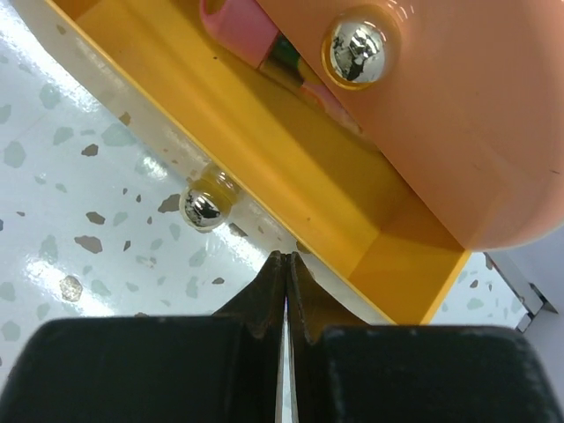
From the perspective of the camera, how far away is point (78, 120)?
0.858ft

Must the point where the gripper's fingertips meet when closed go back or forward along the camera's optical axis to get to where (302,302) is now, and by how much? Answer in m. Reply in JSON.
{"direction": "back", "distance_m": 0.061}

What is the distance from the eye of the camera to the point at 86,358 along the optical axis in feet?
0.103

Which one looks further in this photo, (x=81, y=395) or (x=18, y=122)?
(x=18, y=122)

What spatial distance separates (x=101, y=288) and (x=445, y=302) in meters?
0.346

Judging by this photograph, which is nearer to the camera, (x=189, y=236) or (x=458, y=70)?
(x=458, y=70)

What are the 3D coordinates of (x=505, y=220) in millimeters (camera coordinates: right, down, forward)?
(88, 2, 140)

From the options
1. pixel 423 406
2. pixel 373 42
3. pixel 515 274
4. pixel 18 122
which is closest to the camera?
pixel 423 406

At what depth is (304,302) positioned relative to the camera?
8.8 cm

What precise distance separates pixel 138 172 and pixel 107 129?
0.039 m

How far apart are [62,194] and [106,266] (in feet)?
0.212

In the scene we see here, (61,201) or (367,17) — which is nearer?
(367,17)

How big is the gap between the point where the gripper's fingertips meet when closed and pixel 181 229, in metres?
0.169

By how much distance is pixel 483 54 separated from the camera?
0.315 feet

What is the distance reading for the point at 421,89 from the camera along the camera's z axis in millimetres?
115

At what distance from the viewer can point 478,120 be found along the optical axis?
11.2 centimetres

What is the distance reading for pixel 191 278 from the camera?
298 mm

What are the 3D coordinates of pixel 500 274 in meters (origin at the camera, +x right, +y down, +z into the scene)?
(0.261, 0.071, 0.425)

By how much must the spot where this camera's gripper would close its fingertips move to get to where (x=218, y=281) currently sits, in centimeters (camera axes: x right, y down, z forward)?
(-6.1, 3.9, 15.7)

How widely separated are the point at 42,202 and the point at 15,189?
0.019 m

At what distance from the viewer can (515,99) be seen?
100 millimetres

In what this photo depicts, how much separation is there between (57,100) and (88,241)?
0.108 metres

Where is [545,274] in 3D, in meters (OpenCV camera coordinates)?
(0.315, 0.071, 0.419)

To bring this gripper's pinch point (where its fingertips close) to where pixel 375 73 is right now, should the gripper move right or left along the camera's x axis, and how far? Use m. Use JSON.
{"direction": "right", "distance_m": 0.026}

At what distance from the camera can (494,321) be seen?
416 millimetres

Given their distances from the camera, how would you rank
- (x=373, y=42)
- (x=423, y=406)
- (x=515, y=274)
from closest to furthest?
(x=423, y=406) < (x=373, y=42) < (x=515, y=274)

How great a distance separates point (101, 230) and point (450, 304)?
1.187ft
